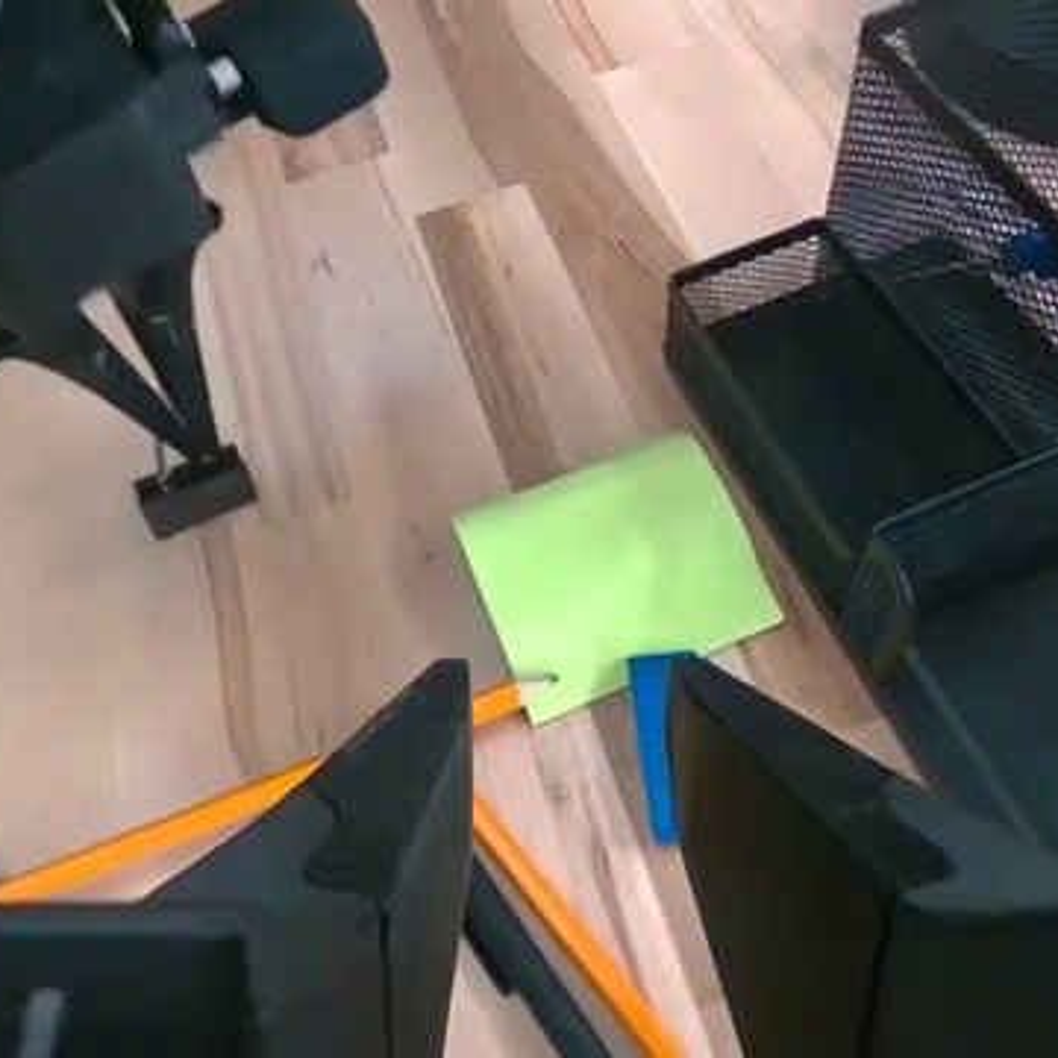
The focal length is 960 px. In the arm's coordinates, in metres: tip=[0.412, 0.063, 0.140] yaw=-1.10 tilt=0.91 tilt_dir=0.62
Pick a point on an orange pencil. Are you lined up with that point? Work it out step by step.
Orange pencil: pixel (72, 871)
Where the gripper would land if lowered vertically: (647, 913)
Offset right in the image ≈ -0.145 m
Offset up in the image ≈ 0.011 m
Image right, in the arm's axes = (cos(yaw), sin(yaw)) = (cos(-1.10), sin(-1.10)) = (0.454, -0.891)
Image up, in the arm's axes = (-sin(yaw), cos(yaw)) = (0.891, 0.454)
Move = offset right * image right + offset up * image up = -0.145 * (0.454, -0.891) + 0.011 * (0.891, 0.454) = (-0.056, 0.134) m
Goal = tip + move = (0.412, 0.063) + (-0.056, 0.134) = (0.356, 0.197) m
Length of the move = sqrt((-0.056)^2 + 0.134^2) = 0.145 m
Lined up (within 0.02 m)? 0.145 >= 0.02, so no
